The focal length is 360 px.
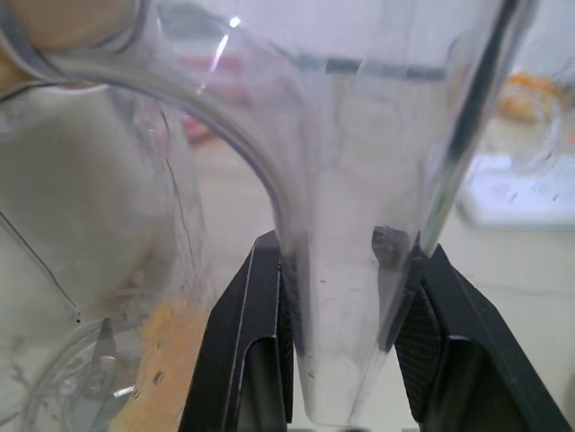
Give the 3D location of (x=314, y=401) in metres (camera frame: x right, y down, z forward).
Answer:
(0.007, 0.047, 0.090)

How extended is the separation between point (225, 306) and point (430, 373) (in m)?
0.038

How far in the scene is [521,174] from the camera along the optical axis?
0.349 metres

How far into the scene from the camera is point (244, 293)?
6.6 centimetres

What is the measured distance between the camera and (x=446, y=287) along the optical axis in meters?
0.068

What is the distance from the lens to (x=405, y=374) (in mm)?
73

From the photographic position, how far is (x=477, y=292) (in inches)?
2.78

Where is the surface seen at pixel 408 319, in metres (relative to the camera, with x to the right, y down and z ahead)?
(0.024, 0.021, 0.070)

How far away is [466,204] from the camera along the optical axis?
0.316 metres

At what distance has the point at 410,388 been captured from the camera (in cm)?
7.2

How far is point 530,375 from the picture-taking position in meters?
0.056

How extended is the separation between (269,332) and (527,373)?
4.2cm

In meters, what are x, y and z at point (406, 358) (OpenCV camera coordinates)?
(0.025, 0.029, 0.072)

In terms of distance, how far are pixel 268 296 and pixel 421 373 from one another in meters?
0.032

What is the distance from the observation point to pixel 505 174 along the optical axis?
34.5 centimetres
